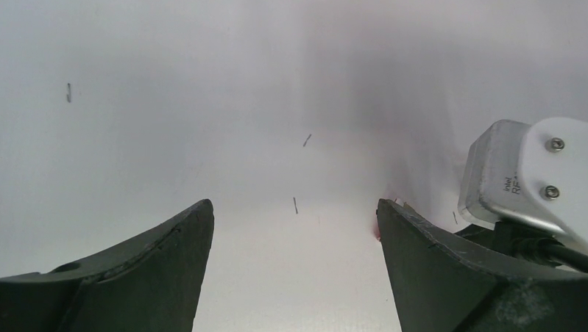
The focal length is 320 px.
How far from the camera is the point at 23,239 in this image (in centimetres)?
17.9

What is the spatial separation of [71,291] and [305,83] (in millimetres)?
233

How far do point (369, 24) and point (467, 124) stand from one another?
144mm

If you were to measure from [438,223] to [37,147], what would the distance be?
1.013ft

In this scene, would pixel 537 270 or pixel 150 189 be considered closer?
pixel 537 270

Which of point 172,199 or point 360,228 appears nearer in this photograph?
point 172,199

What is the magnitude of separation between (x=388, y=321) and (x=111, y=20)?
30.4cm

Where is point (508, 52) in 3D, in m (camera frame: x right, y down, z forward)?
(0.257, -0.136, 0.374)

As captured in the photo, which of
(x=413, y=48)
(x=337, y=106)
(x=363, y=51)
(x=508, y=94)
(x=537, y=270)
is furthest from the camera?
(x=508, y=94)

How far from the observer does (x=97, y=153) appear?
0.20 metres

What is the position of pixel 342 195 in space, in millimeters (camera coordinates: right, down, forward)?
(39, 24, 258)

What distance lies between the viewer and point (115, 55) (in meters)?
0.22

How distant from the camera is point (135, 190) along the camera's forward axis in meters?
0.20

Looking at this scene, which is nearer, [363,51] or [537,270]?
[537,270]

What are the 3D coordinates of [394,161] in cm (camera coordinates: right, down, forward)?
(9.0, -0.4, 28.3)

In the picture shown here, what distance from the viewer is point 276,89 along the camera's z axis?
0.834ft

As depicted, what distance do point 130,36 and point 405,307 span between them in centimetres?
23.5

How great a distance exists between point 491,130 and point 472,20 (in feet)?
1.01

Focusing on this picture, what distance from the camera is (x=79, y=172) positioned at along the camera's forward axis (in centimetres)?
19.5

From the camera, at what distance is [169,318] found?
98 millimetres

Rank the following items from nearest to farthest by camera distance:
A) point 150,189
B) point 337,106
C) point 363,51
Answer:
point 150,189 → point 337,106 → point 363,51

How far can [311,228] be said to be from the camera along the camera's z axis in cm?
24.3

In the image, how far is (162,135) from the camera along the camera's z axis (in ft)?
0.71
